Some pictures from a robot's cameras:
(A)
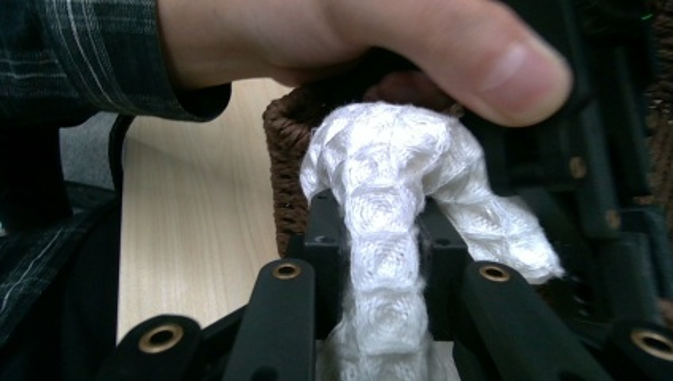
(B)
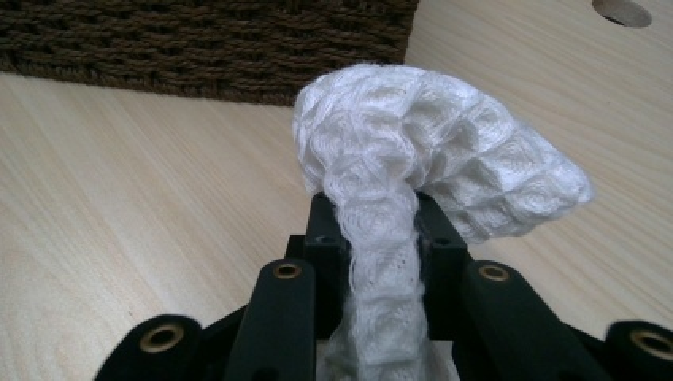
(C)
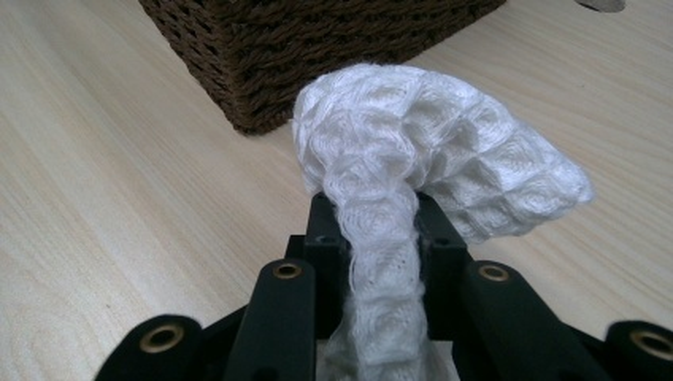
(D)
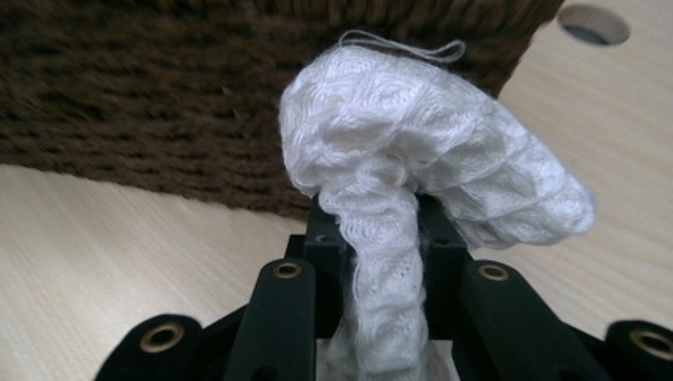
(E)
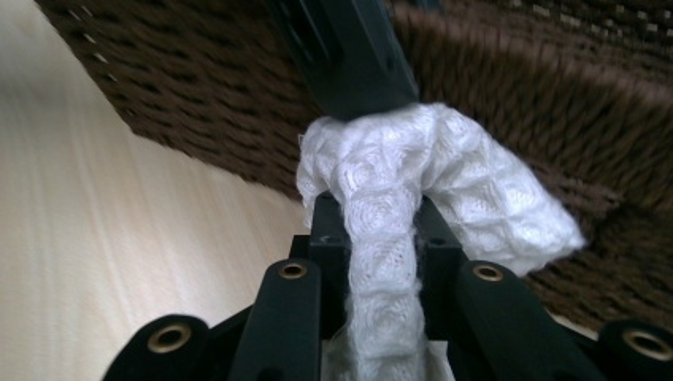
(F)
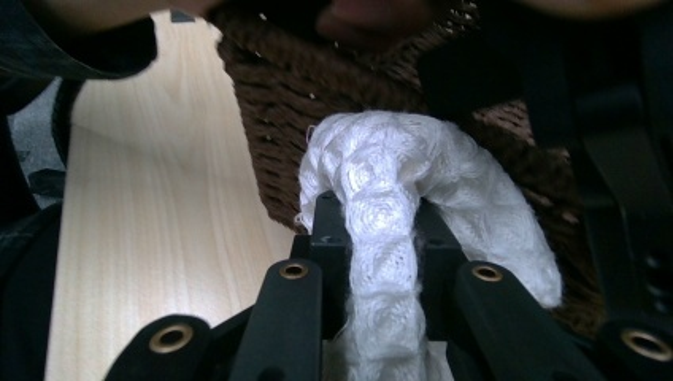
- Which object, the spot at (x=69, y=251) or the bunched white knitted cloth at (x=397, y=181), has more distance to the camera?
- the spot at (x=69, y=251)
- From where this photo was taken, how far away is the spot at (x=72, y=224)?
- approx. 18.9 centimeters
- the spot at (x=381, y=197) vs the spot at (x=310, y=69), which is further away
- the spot at (x=310, y=69)
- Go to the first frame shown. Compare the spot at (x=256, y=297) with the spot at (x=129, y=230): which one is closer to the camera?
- the spot at (x=256, y=297)
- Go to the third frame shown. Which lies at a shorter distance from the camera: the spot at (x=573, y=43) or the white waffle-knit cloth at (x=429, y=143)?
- the white waffle-knit cloth at (x=429, y=143)
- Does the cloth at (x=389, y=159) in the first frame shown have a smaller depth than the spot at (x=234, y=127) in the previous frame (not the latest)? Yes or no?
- yes
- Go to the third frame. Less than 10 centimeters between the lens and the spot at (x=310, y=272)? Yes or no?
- yes
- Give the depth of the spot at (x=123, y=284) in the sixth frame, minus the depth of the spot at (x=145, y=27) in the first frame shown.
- 2.9 centimeters
